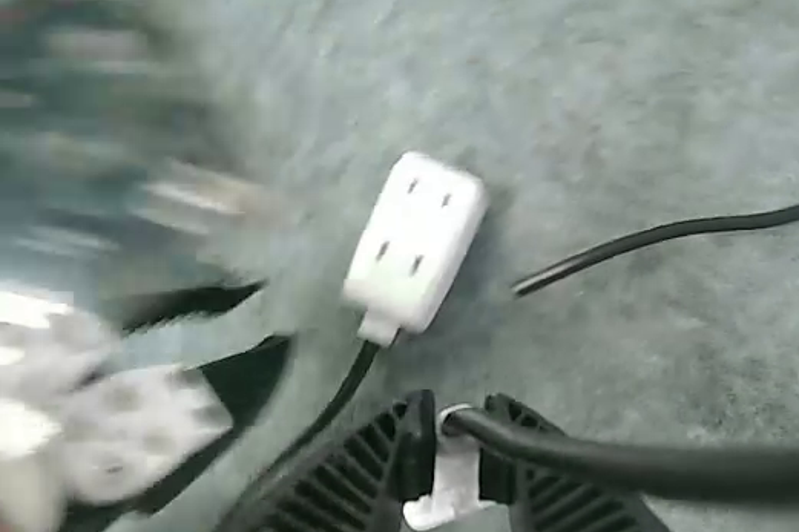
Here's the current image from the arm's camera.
Lengthwise, the white plug at pixel (431, 204) comes in at around 0.066 m.
The real-world width of the white plug at pixel (431, 204) is close to 0.035 m.
